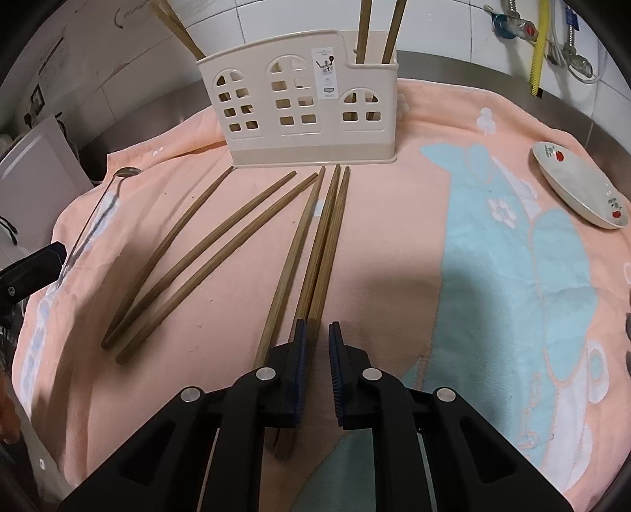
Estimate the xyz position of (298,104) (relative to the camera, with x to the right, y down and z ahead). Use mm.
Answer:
(-15, -151, 189)

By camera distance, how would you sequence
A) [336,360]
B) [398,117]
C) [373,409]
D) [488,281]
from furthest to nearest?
[398,117], [488,281], [336,360], [373,409]

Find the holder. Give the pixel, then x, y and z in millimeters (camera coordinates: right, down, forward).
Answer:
(300, 106), at (-14, -150, 190)

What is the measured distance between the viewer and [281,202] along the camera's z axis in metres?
0.203

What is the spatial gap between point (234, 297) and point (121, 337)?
109 millimetres

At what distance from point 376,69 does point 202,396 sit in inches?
9.59

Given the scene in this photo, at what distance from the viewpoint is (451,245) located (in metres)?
0.157

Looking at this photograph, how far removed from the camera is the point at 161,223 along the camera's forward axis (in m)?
0.219

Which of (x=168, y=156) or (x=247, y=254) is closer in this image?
(x=247, y=254)

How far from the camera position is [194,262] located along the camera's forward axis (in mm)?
180

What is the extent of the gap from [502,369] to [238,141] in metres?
0.308

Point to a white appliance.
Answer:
(36, 169)

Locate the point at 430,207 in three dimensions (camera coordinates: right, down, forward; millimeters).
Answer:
(96, -50, 182)

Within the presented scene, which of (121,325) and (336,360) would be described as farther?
(121,325)

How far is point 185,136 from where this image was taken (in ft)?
0.989

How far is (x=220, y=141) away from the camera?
12.02 inches

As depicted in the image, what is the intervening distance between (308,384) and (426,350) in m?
0.067

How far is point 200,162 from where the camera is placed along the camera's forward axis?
0.291 meters

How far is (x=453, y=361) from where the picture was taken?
0.363ft
